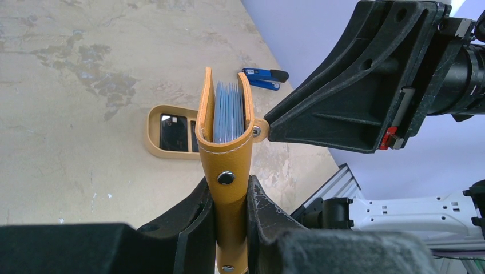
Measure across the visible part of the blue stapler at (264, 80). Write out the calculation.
Physical size ≈ 5.7 cm
Opposite edges: (264, 88), (265, 69)
Size in pixels = sqrt((265 - 264)^2 + (88 - 69)^2) = 19 px
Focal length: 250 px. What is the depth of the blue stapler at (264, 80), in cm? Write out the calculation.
Depth = focal length * physical size / size in pixels = 250 * 5.7 / 19 = 75.0 cm
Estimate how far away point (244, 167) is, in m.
0.10
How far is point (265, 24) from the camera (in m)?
0.84
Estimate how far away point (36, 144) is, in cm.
38.2
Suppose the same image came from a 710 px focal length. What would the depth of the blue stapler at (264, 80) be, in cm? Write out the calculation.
Depth = focal length * physical size / size in pixels = 710 * 5.7 / 19 = 213.0 cm
